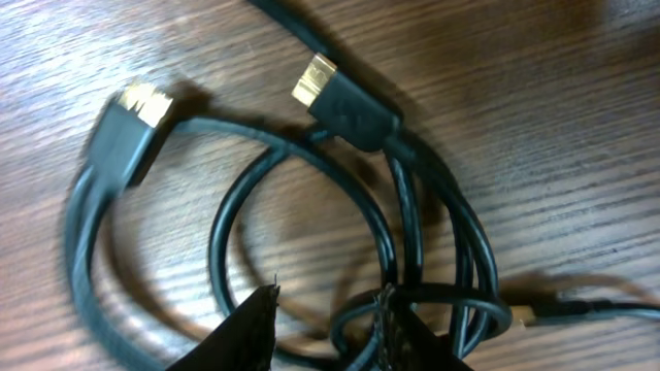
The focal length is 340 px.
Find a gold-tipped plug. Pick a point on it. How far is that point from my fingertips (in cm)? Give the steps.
Where the fingertips would meet: at (327, 304), depth ≈ 9.5 cm
Gold-tipped plug: at (322, 68), depth ≈ 9.3 cm
Ahead = object depth - fingertip depth = 9.3 - 9.5 = -0.2 cm
Right of the fingertips ≈ -0.1 cm
Down from the fingertips ≈ -6.6 cm
Straight-line distance = √(ahead² + right² + down²) = √((-0.2)² + (-0.1)² + (-6.6)²) = 6.6 cm
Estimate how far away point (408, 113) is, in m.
0.103
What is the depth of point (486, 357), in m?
0.138
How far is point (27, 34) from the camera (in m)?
0.089
